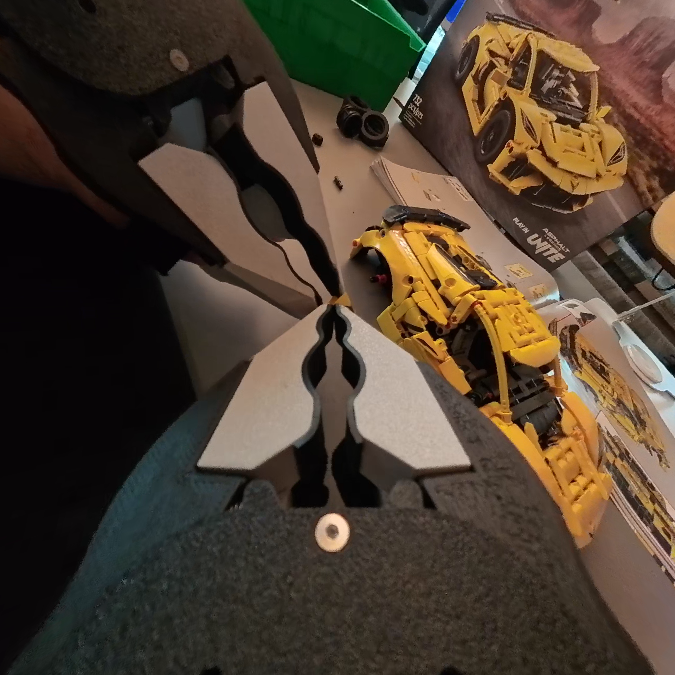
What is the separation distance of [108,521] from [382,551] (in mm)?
52

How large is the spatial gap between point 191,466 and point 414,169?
0.499 m

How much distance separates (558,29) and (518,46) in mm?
43

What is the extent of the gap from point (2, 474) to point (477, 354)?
26.3 cm

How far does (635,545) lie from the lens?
23.5cm

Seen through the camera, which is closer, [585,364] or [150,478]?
[150,478]

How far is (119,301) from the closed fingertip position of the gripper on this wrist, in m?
0.109

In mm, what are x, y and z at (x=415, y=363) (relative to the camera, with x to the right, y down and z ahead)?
(26, 9, 95)

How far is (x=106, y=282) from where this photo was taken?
0.143m

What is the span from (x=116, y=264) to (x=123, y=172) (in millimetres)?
79

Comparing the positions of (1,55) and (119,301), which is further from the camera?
(119,301)

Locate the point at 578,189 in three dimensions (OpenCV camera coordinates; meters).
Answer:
(0.330, -0.203, 0.388)

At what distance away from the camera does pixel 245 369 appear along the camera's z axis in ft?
0.303

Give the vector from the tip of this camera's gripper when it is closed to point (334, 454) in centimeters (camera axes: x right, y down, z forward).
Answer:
(-0.1, 8.5, 1.6)

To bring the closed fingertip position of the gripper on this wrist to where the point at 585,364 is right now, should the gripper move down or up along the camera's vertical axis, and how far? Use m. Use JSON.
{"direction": "down", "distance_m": 0.047}

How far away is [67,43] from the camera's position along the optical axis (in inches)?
3.01

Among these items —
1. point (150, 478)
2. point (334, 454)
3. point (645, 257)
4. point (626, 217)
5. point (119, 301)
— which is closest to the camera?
point (150, 478)

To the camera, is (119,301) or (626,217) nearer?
(119,301)

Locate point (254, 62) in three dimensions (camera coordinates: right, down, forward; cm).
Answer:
(-3.3, -11.0, 11.3)

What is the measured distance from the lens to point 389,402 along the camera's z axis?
80 mm

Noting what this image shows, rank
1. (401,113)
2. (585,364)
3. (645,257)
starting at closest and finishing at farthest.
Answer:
(585,364)
(401,113)
(645,257)

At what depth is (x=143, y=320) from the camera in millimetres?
143

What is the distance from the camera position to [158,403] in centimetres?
12.8

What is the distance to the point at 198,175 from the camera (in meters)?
0.103

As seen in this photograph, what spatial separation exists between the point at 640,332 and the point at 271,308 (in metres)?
3.624

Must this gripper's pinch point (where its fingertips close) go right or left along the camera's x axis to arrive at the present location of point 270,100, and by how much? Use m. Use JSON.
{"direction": "left", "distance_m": 0.027}

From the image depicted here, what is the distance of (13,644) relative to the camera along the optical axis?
81 millimetres
